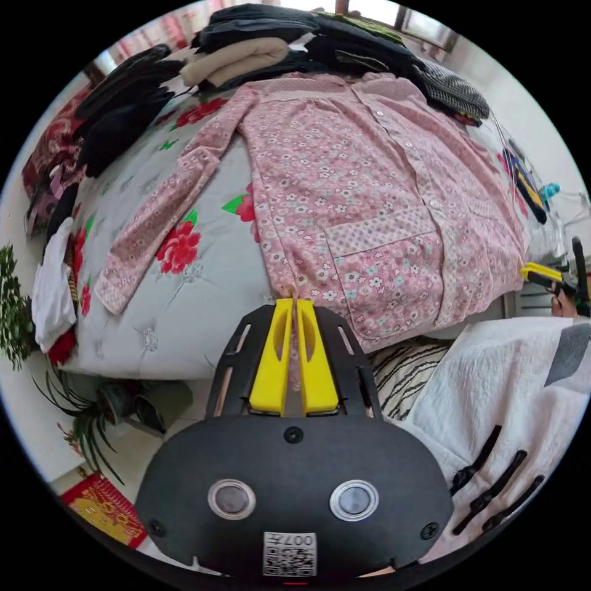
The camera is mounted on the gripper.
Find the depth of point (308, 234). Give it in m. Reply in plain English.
From where the picture was taken, point (308, 234) is about 0.169 m away.
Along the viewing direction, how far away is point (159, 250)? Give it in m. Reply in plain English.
Point (159, 250) sits 0.177 m from the camera.
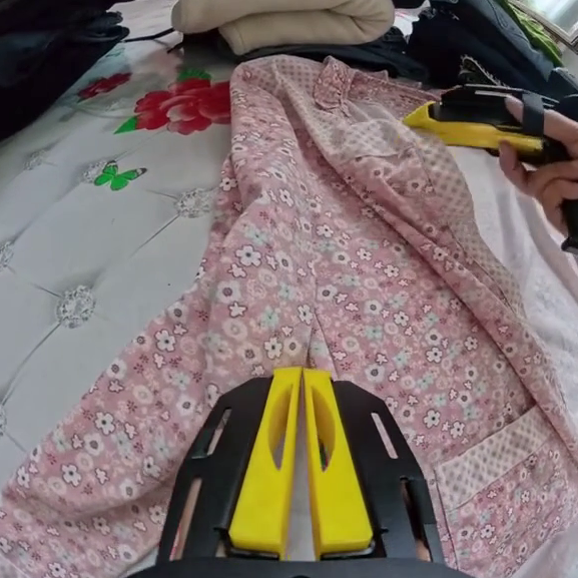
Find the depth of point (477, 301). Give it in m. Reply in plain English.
From where the picture was taken, point (477, 301) is about 0.197 m away.
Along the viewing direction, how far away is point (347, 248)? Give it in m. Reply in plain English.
Point (347, 248) sits 0.200 m from the camera.
